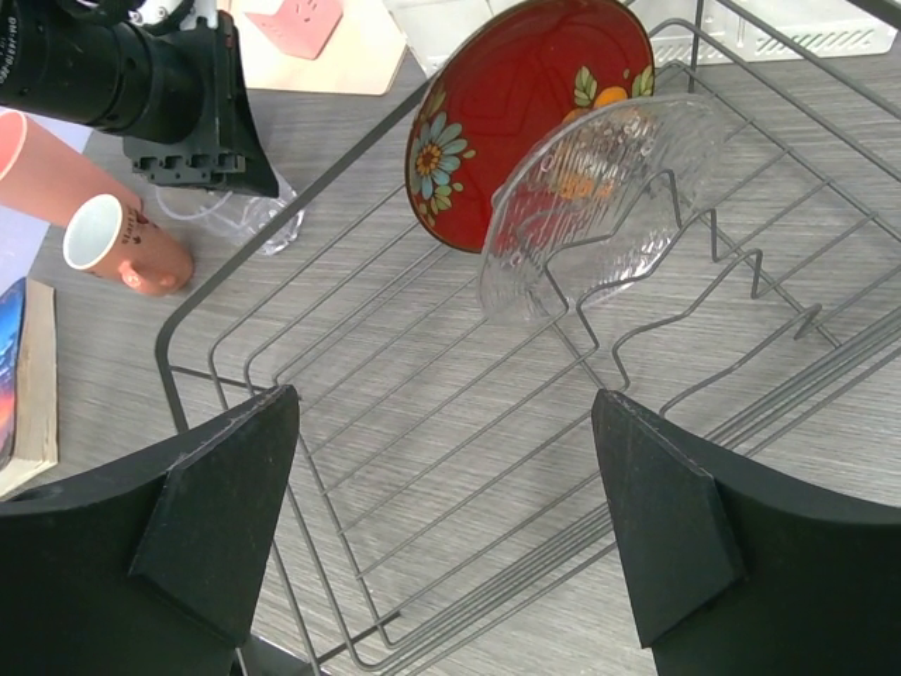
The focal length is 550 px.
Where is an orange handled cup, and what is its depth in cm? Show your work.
Position in the image: (110, 242)
Endpoints: (118, 280), (142, 214)
Size in pixels = √((142 − 118)² + (280 − 214)²) = 70 px
Real size ≈ 5.9 cm
Distance = focal length × real size / size in pixels = 550 × 5.9 / 70 = 46.4 cm
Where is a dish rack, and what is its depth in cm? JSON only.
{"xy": [445, 527], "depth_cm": 35.3}
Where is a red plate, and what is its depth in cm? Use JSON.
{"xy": [552, 59], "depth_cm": 29.0}
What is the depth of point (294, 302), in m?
0.46
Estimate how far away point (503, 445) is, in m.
0.35
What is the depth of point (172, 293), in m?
0.52
